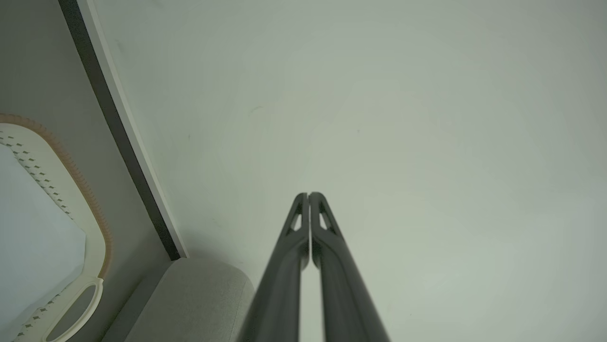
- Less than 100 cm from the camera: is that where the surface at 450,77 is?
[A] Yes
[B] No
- [A]
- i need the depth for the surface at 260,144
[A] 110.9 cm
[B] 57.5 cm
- [B]
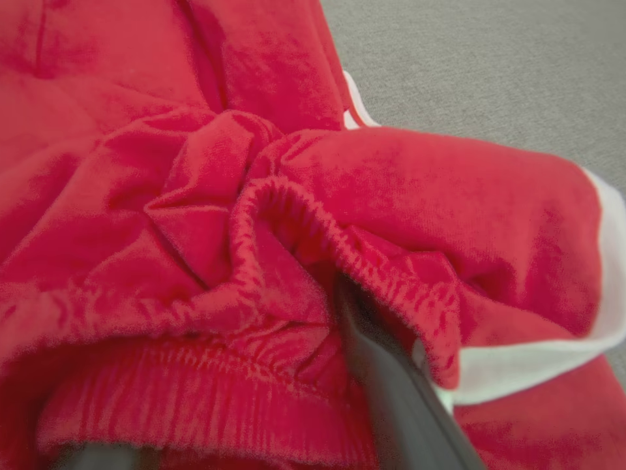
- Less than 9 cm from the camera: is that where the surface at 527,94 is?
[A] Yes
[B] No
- [B]
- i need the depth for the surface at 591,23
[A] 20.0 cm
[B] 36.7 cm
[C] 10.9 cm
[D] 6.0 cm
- [A]
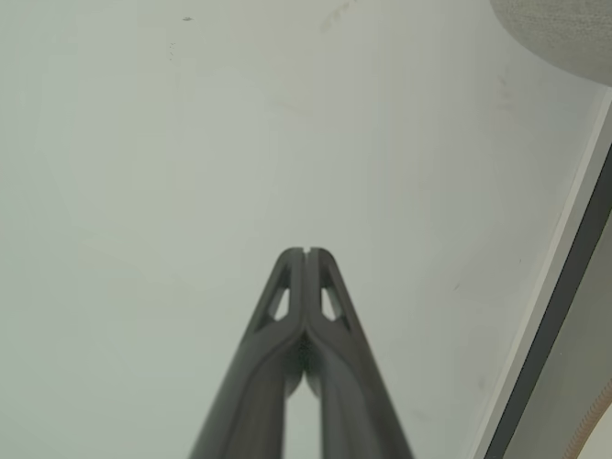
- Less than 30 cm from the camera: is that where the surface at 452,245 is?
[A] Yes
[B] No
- [B]
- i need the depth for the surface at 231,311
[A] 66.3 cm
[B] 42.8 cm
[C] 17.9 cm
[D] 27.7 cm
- [A]
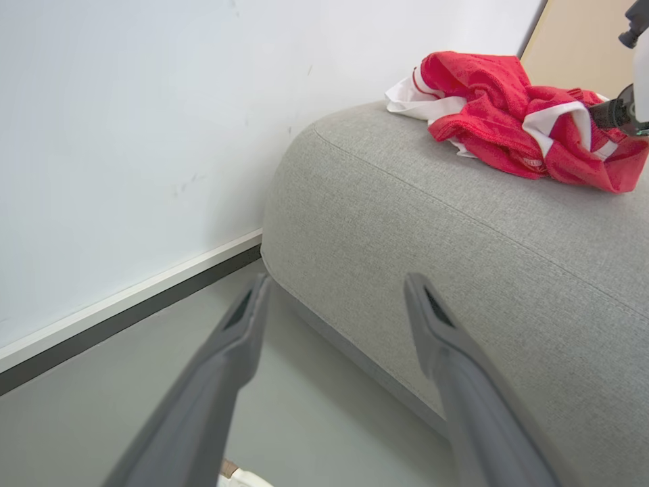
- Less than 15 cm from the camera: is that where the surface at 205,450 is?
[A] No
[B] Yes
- [B]
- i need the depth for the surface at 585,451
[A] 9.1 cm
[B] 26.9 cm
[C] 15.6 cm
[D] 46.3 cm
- [B]
